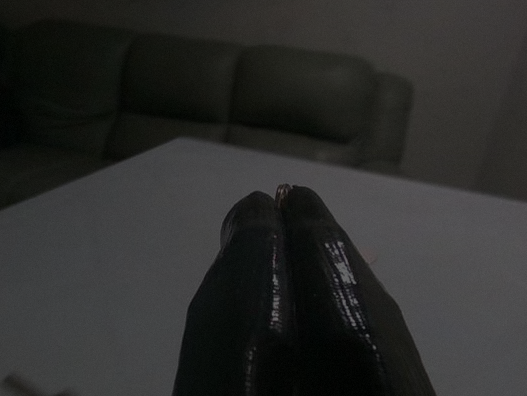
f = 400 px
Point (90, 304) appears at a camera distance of 12.1 inches.
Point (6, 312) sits 11.1 inches from the camera.
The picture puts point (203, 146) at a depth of 33.6 inches.
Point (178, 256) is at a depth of 15.5 inches.
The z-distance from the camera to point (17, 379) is 9.1 inches.
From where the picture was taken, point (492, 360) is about 12.7 inches away.
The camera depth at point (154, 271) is 14.3 inches.
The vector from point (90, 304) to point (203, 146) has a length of 22.8 inches.
